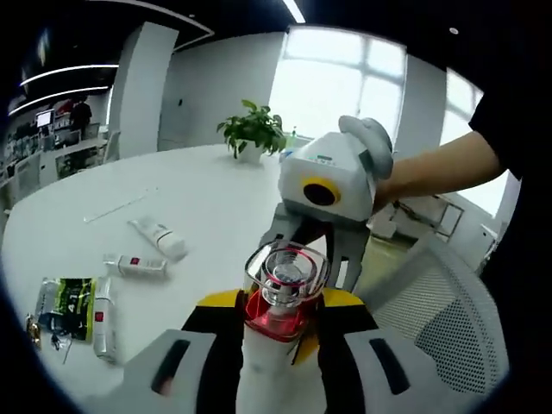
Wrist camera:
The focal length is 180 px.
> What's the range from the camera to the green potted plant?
91cm.
